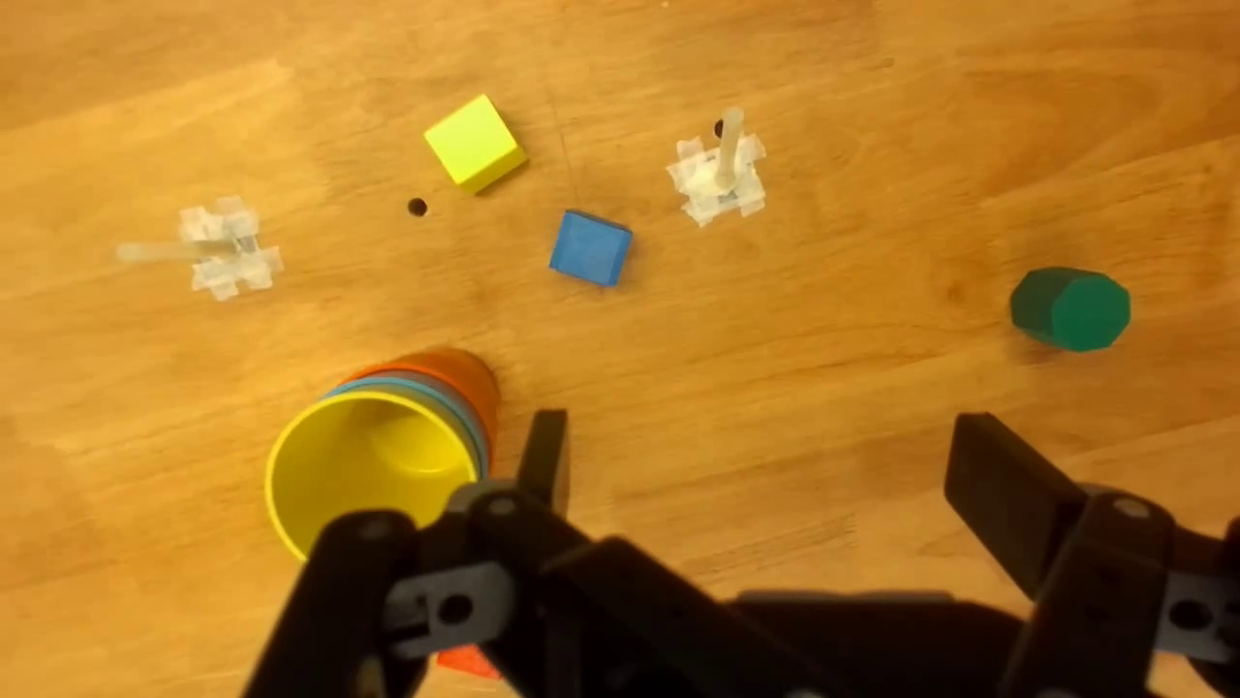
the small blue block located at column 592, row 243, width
approximately 3.3 centimeters

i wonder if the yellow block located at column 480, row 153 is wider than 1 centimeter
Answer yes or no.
yes

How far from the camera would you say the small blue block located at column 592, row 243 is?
approximately 34.1 centimeters

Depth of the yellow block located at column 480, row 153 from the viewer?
approximately 33.0 centimeters

